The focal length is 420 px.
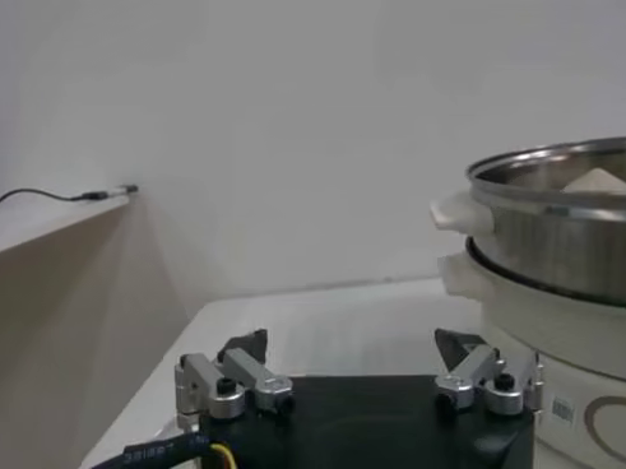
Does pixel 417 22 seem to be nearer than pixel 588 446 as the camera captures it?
No

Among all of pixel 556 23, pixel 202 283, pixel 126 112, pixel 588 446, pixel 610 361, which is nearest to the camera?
pixel 610 361

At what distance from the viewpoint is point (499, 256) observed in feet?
1.069

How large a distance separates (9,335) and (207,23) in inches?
27.09

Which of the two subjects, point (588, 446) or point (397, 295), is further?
point (397, 295)

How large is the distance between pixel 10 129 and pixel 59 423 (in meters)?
0.582

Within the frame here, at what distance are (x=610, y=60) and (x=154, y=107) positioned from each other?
2.275ft

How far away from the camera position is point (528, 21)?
1.927ft

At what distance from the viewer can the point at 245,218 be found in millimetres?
713

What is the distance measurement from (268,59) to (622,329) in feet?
1.876

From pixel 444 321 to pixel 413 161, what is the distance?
0.839 ft

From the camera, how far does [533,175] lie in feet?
1.457

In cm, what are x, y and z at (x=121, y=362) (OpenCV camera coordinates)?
(-36.6, 24.6, 81.2)

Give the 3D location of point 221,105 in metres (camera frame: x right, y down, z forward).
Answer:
(-0.144, -0.203, 0.668)

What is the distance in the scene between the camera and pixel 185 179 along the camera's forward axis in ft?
2.313

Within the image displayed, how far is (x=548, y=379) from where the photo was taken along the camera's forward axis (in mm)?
302

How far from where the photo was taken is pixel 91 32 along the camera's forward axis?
0.659 m

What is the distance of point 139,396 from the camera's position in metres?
0.498

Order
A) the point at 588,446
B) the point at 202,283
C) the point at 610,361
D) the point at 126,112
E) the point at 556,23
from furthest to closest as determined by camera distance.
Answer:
the point at 202,283 → the point at 126,112 → the point at 556,23 → the point at 588,446 → the point at 610,361

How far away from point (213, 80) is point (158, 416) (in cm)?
48.1

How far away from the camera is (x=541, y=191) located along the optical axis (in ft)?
0.889

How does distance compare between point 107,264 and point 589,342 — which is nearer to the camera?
point 589,342

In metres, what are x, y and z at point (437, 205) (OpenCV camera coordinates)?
(0.112, -0.025, 0.370)
